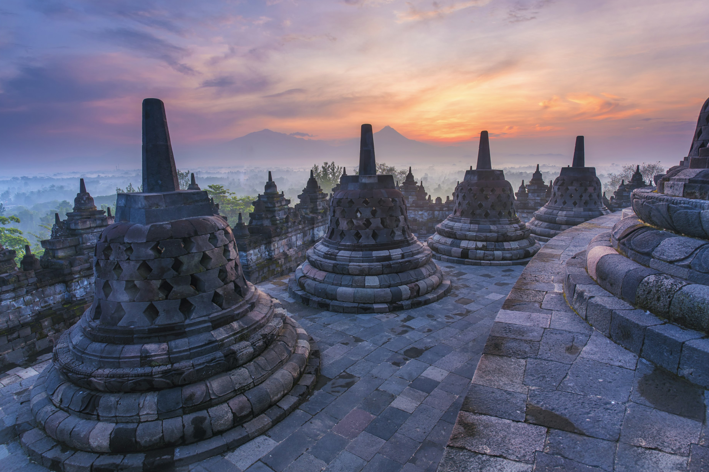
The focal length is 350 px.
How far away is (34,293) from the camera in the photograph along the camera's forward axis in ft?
24.6

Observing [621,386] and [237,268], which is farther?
[237,268]

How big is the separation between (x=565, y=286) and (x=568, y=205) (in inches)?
477

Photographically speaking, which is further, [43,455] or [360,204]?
[360,204]

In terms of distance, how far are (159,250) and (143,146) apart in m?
1.46

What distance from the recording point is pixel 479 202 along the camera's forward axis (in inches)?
464

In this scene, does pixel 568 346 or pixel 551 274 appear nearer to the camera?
pixel 568 346

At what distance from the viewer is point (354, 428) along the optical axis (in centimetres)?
407

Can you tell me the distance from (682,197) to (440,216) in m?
16.1

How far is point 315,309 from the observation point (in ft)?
25.3

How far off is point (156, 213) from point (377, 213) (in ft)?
16.1

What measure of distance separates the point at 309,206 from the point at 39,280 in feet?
33.0

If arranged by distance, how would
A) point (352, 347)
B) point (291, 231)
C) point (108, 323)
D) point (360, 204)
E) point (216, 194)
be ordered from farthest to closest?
point (216, 194) > point (291, 231) > point (360, 204) > point (352, 347) > point (108, 323)

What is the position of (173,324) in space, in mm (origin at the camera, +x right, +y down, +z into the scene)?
(-2155, 1064, 4238)

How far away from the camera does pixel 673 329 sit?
2.68 m

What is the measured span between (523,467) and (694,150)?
6.41 metres

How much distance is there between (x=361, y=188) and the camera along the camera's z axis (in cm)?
831

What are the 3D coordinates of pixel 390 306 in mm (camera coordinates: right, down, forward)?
(763, 1492, 7446)

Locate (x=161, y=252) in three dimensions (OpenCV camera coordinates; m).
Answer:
(-2.27, 0.19, 4.20)

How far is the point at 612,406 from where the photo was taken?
94.2 inches

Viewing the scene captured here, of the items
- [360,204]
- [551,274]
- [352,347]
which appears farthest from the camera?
[360,204]

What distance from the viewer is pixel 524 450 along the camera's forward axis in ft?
7.06

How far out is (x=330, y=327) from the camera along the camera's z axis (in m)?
6.75
